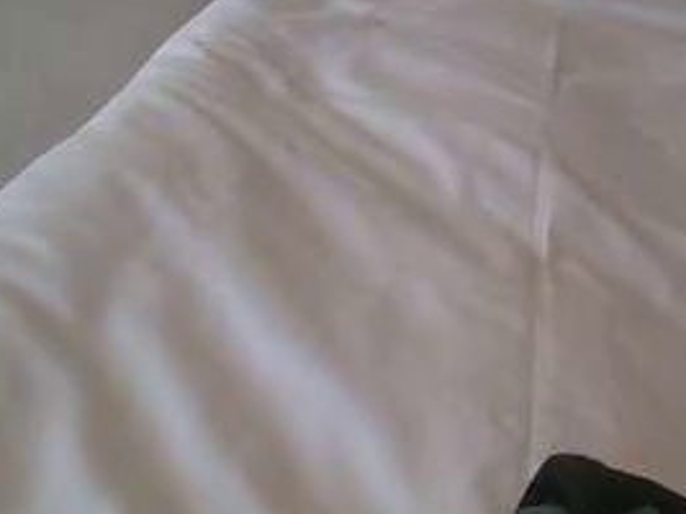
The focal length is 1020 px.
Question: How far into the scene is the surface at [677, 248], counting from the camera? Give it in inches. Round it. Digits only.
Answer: 26

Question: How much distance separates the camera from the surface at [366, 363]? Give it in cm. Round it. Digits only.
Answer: 48

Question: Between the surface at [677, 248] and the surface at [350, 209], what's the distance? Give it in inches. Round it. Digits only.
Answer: 9

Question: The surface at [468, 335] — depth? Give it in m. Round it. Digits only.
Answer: 0.51

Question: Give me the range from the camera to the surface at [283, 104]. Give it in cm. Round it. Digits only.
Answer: 75

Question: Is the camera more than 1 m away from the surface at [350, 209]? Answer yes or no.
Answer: no

